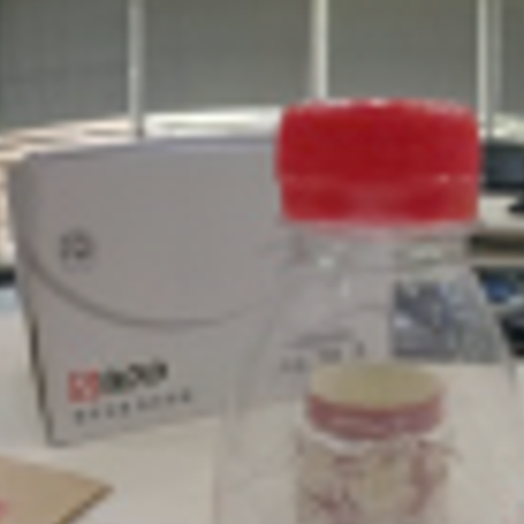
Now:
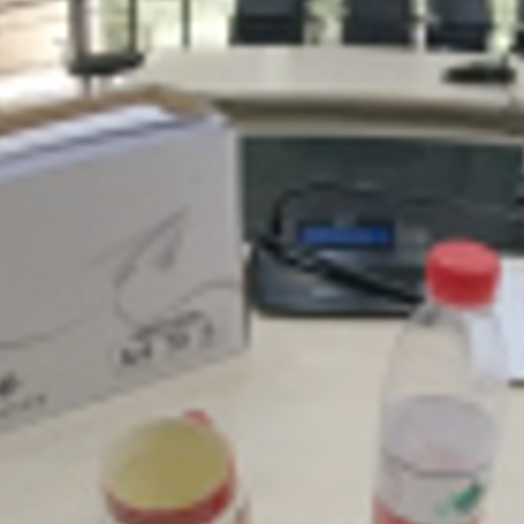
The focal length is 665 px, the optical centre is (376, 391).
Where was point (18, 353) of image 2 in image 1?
[174, 337]
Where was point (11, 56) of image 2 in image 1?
hidden
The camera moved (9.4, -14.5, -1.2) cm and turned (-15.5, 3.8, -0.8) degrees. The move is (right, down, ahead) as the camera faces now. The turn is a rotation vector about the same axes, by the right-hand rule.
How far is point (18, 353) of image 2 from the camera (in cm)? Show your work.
Same point in image 1: (174, 337)
Lens distortion: too large to triangulate
Estimated depth ≈ 47.1 cm
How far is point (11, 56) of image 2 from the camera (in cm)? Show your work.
Same point in image 1: hidden, so can't triangulate
Estimated depth ≈ 389.8 cm
